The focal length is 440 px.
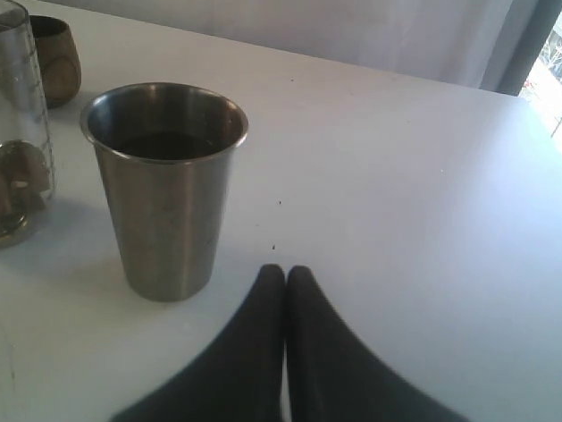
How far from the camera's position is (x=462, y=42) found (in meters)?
0.672

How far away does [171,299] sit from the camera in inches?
11.64

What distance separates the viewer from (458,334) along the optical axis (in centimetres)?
30.8

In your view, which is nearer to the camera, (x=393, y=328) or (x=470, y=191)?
(x=393, y=328)

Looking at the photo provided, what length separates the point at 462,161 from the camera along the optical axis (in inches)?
19.70

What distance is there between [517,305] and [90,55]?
57.6 centimetres

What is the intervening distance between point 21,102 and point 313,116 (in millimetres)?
339

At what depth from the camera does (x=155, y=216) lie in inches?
9.46

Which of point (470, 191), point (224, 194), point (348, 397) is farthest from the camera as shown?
point (470, 191)

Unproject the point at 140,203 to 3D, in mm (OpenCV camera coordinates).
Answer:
(-74, -4, 233)

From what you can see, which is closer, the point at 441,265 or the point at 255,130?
the point at 441,265

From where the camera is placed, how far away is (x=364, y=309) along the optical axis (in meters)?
0.314

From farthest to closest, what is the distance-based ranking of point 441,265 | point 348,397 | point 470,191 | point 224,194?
point 470,191, point 441,265, point 224,194, point 348,397

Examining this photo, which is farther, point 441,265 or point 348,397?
point 441,265

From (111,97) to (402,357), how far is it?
0.239 meters

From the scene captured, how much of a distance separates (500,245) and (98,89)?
46.2cm

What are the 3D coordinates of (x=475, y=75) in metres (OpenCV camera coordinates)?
(0.311, -0.216, 0.700)

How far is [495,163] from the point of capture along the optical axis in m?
0.507

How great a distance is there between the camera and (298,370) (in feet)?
0.242

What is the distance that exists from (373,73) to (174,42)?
31.2 cm

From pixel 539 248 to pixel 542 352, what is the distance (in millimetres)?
121

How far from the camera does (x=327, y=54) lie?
716mm

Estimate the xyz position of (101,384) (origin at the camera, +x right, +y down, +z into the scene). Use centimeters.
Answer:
(-9.9, 9.5, 24.9)
